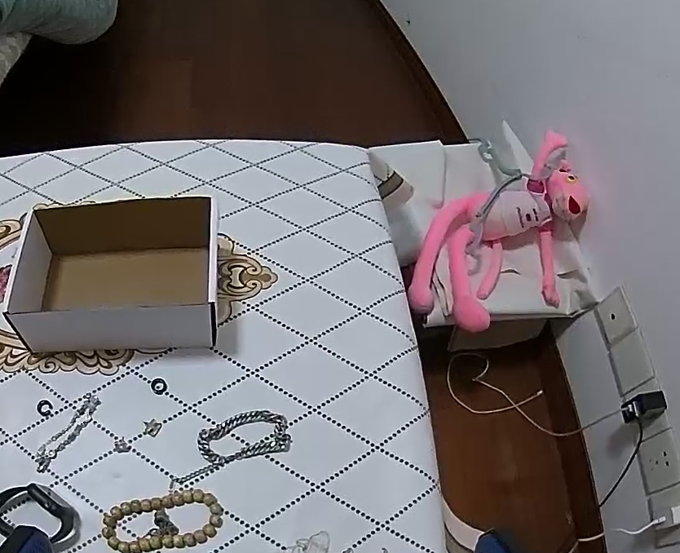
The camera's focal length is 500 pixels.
Input: Which object, the spot at pixel column 405, row 479 or the pink plush toy at column 504, row 233, has more distance to the camera?
Output: the pink plush toy at column 504, row 233
Input: How far does the camera sit from the spot at pixel column 527, row 488?
Output: approximately 34.6 inches
Input: Which is nearer to the camera, would you say: the spot at pixel column 377, row 176 or the diamond-pattern cloth at column 341, row 356?
Output: the diamond-pattern cloth at column 341, row 356
